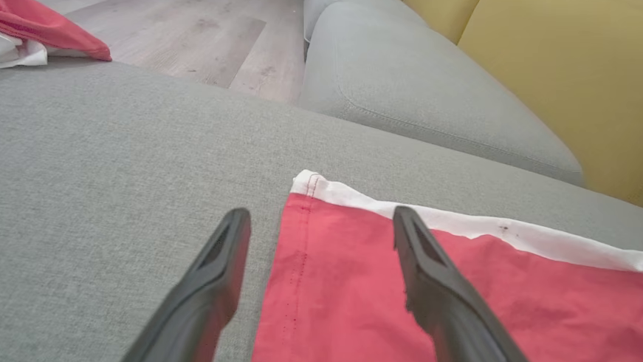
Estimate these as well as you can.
Estimate the distance that separates the spot at (343, 301) and the spot at (371, 185). (Unit: centimetres) 14.0
Which is the more distant of the spot at (343, 301) and the spot at (326, 192)? spot at (326, 192)
How far away from the viewer does the spot at (181, 151) sit? (Unit: centimetres) 28.7
Please compare the spot at (227, 151) and the spot at (641, 210) and say which is nearer to the camera. spot at (227, 151)
